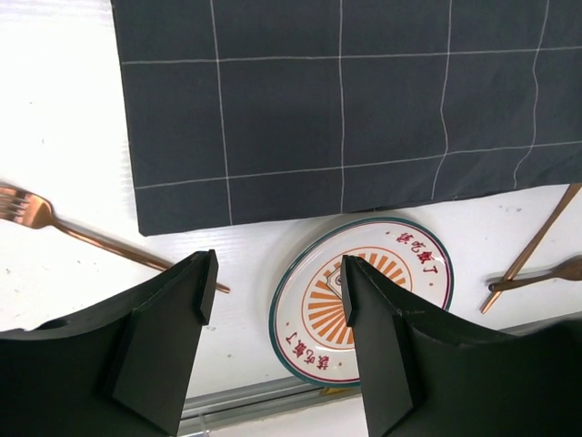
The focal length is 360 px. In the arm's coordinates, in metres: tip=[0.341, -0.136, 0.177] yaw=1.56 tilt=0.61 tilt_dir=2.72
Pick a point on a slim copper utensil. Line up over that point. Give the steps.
Slim copper utensil: at (25, 208)
Going straight down, the gripper lands at: (232, 182)
Error right in the picture ≈ -0.156 m
Error up in the picture ≈ -0.014 m
Picture right, in the arm's axes = (cos(yaw), sin(yaw)) = (cos(1.56), sin(1.56)) = (0.011, 1.000)
Picture up, in the arm's axes = (-sin(yaw), cos(yaw)) = (-1.000, 0.011)
Move = error right × picture right + error up × picture up = -0.156 × (0.011, 1.000) + (-0.014) × (-1.000, 0.011) = (0.012, -0.156) m
Target = tip + move = (0.341, -0.136) + (0.012, -0.156) = (0.353, -0.292) m
Distance to move = √(0.012² + (-0.156)²) = 0.156 m
Lined up before moving (within 0.02 m)? 0.156 ≥ 0.02, so no
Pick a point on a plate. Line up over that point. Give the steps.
Plate: at (312, 340)
Going straight down, the gripper lands at: (232, 182)
Error right in the picture ≈ 0.077 m
Error up in the picture ≈ -0.177 m
Picture right, in the arm's axes = (cos(yaw), sin(yaw)) = (cos(1.56), sin(1.56)) = (0.011, 1.000)
Picture up, in the arm's axes = (-sin(yaw), cos(yaw)) = (-1.000, 0.011)
Move = error right × picture right + error up × picture up = 0.077 × (0.011, 1.000) + (-0.177) × (-1.000, 0.011) = (0.178, 0.075) m
Target = tip + move = (0.341, -0.136) + (0.178, 0.075) = (0.519, -0.061) m
Distance to move = √(0.178² + 0.075²) = 0.193 m
Lined up before moving (within 0.02 m)? 0.193 ≥ 0.02, so no
